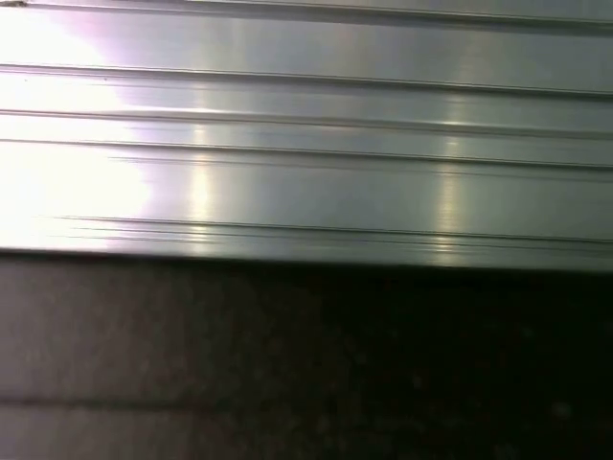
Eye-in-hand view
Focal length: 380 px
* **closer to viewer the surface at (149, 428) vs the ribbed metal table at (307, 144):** The surface at (149, 428).
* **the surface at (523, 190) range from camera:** 7.7 inches.
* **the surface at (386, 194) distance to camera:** 7.8 inches.
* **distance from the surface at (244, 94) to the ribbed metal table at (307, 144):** 1.7 inches.
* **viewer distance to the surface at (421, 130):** 7.8 inches.
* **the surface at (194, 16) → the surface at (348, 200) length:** 5.0 inches.
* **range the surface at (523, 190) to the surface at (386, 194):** 2.8 inches.
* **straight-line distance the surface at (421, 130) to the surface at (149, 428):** 7.7 inches.
